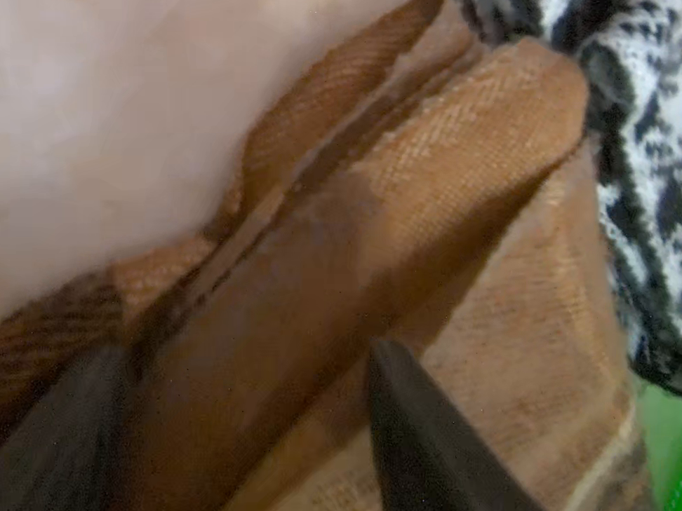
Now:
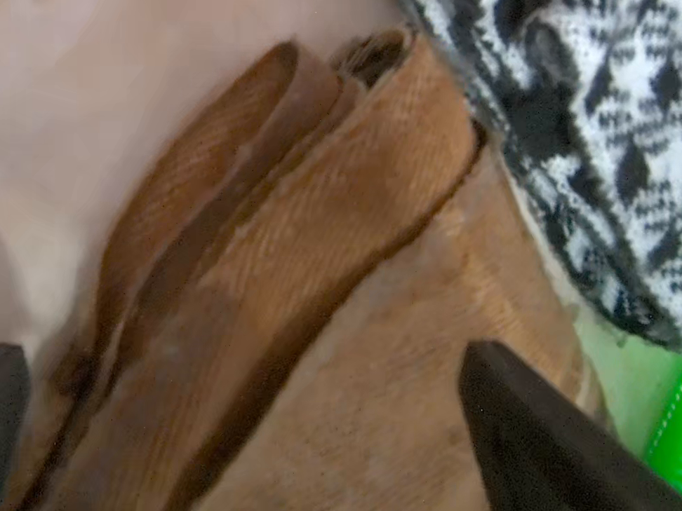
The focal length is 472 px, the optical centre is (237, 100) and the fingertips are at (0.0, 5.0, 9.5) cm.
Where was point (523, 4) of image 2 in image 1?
[576, 31]
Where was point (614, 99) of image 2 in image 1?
[660, 130]
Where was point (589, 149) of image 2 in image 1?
[634, 177]
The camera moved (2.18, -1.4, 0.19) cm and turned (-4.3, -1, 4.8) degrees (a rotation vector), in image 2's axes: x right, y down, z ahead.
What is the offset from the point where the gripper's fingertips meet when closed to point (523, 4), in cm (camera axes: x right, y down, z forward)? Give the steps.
Same point in image 1: (576, 31)
Lens distortion: small
Corrected for the turn = (576, 31) rotated by (4.3, 1, -4.8) degrees = (586, -36)
Parallax in x = 586 − 523 = 63 px
Pixels from centre = 586 − 237 = 349 px
Depth = (focal length × move right − pixels from centre × move ahead) ÷ parallax = (472 × 2.18 − 349 × 0.19) ÷ 63 = (1028.96 − 66.31) ÷ 63 = 962.65 ÷ 63 = 15.3 cm
Right of the camera ≈ 9.3 cm
Down from the camera ≈ -2.9 cm
Offset = (right, down, depth) − fingertips = (9.3, -2.9, 15.3) − (0.0, 5.0, 9.5) = (9.3, -7.9, 5.8) cm
If I closed now, would that point be between the fingertips? no
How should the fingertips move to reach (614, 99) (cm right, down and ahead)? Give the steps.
Same point in image 1: (660, 130)
Lens distortion: small
Corrected for the turn = (660, 130) rotated by (4.3, 1, -4.8) degrees = (675, 58)
Parallax in x = 675 − 614 = 61 px
Pixels from centre = 675 − 237 = 438 px
Depth = (focal length × move right − pixels from centre × move ahead) ÷ parallax = (472 × 2.18 − 438 × 0.19) ÷ 61 = (1028.96 − 83.22) ÷ 61 = 945.74 ÷ 61 = 15.5 cm
Right of the camera = (x − centre x) × depth ÷ focal length = (614 − 237) × 15.5 ÷ 472 = 12.4 cm
Down from the camera = (y − centre y) × depth ÷ focal length = (99 − 100) × 15.5 ÷ 472 = 0.0 cm
Offset = (right, down, depth) − fingertips = (12.4, 0.0, 15.5) − (0.0, 5.0, 9.5) = (12.4, -5.0, 6.0) cm
If I closed now, would that point be between the fingertips? no
